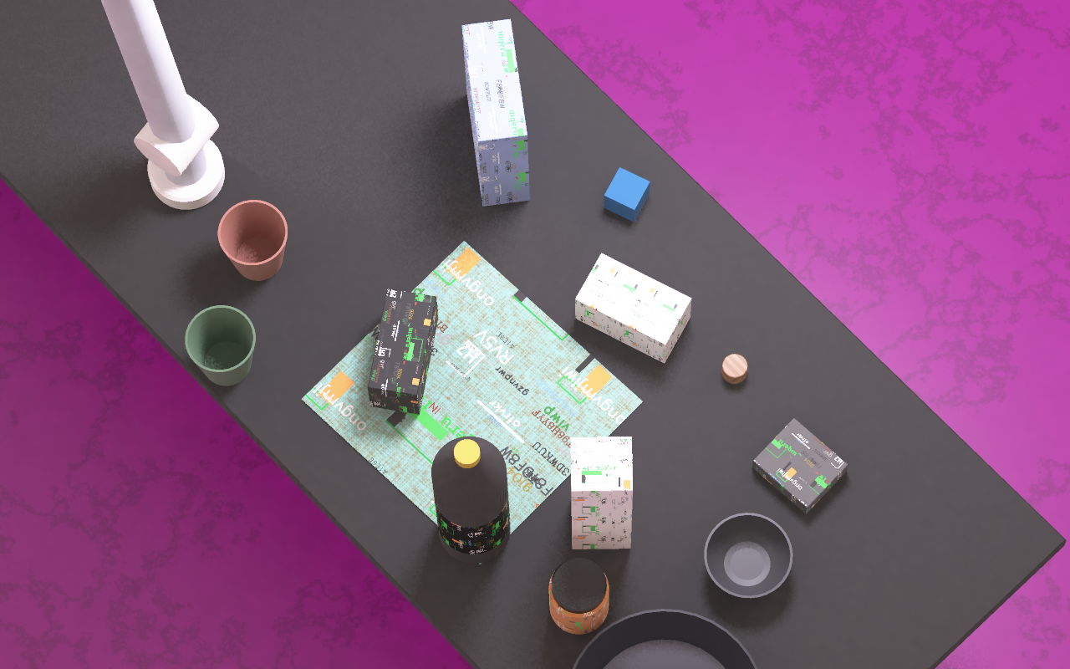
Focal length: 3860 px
**Question:** what's the real distance the box located at (x=633, y=308) to the cup located at (x=221, y=344)
(Unit: meters) Digits only.
**Answer:** 0.51

**Question:** At what distance from the camera does the cup located at (x=221, y=344) appear? (Unit: meters) Digits only.
**Answer:** 4.79

**Question:** With the gripper opened to 0.038m, will the box located at (x=633, y=308) fit between the fingers? Reply YES or NO.
**Answer:** NO.

**Question:** how long is the box located at (x=633, y=308) actually, not in the image
(Unit: meters) Digits only.
**Answer:** 0.13

